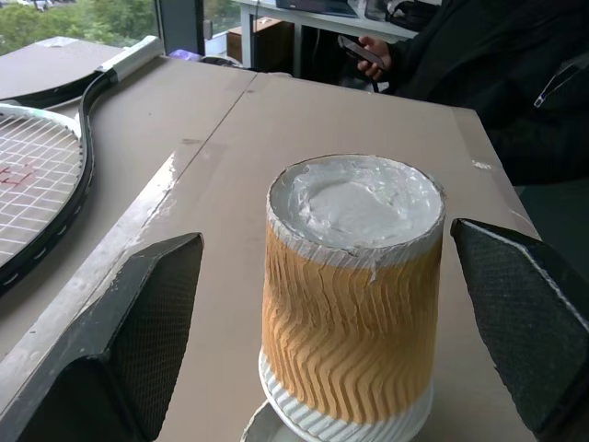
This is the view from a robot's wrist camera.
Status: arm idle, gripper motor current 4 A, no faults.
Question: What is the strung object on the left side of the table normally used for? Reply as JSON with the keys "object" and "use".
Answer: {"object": "racket", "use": "hitting a ball in sports such as tennis"}

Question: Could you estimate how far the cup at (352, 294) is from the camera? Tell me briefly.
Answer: Approximately 98 mm.

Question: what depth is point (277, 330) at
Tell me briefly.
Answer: Close to 118 mm.

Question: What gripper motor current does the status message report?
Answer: The gripper motor current is reported as 4 A.

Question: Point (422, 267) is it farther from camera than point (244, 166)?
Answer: no

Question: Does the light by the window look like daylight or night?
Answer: Daylight

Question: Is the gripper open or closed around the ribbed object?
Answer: Open

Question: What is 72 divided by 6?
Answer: 72 divided by 6 is 12.

